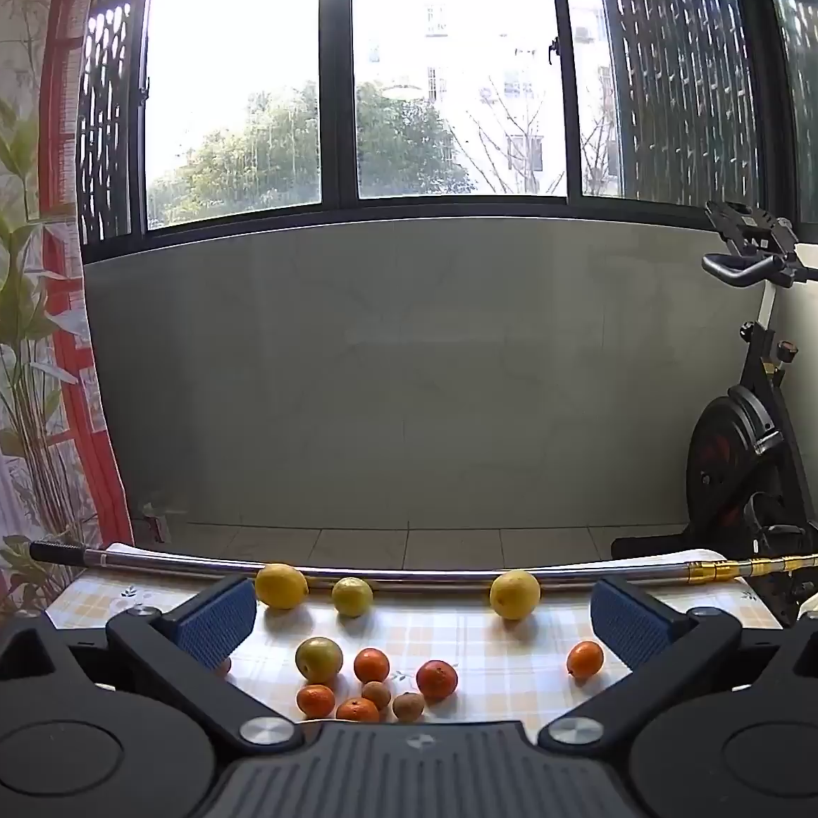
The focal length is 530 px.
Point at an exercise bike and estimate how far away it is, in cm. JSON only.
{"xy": [754, 425], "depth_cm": 108.4}
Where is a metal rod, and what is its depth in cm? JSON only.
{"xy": [140, 562], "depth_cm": 65.5}
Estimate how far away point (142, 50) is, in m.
1.299
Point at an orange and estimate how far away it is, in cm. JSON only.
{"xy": [371, 664], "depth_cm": 47.6}
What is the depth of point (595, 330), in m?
1.460
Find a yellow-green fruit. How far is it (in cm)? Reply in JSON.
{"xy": [516, 594], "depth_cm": 55.0}
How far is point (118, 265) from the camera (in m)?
1.477
